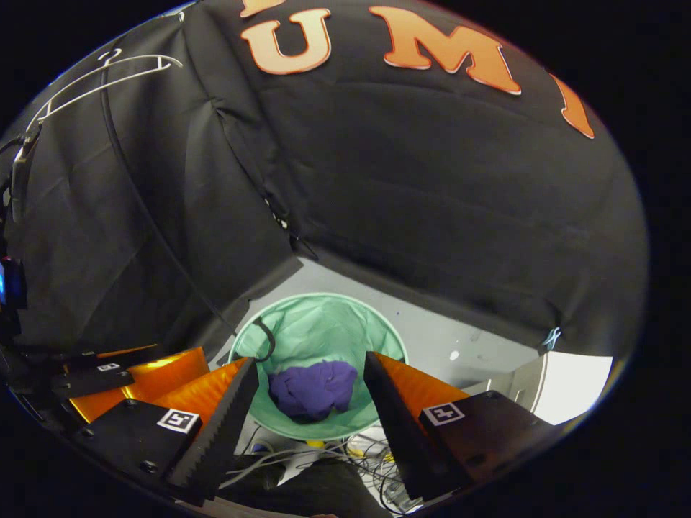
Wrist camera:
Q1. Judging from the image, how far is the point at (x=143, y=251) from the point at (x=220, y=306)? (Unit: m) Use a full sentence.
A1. In the real scene, the point at (x=143, y=251) and the point at (x=220, y=306) are separated by 0.609 meters, point to point.

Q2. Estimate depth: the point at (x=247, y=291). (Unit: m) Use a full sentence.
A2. The camera is separated from the point at (x=247, y=291) by 1.262 meters.

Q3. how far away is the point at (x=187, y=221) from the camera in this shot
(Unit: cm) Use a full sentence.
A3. From the lens, the point at (x=187, y=221) is about 83.9 centimeters away.

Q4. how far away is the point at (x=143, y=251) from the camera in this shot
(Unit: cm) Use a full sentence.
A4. The range from the camera to the point at (x=143, y=251) is 67.2 centimeters.

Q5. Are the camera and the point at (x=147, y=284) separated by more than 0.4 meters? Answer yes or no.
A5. Yes.

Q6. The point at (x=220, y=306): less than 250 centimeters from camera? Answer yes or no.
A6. Yes.

